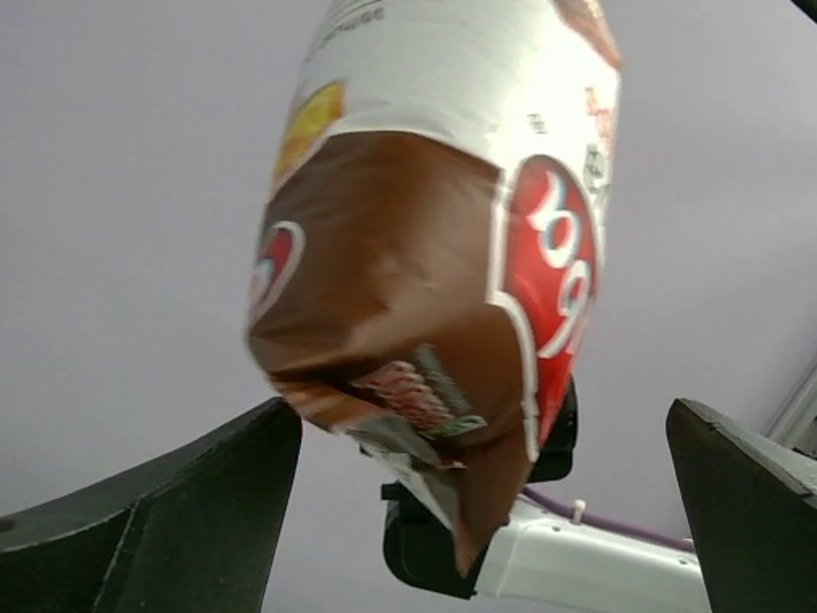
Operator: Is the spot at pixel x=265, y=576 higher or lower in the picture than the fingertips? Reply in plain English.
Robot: In the picture, the spot at pixel x=265, y=576 appears lower than the fingertips.
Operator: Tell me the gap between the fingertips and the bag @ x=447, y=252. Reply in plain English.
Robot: I'd put it at 0.046 m.
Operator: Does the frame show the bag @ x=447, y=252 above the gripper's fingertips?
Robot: Yes.
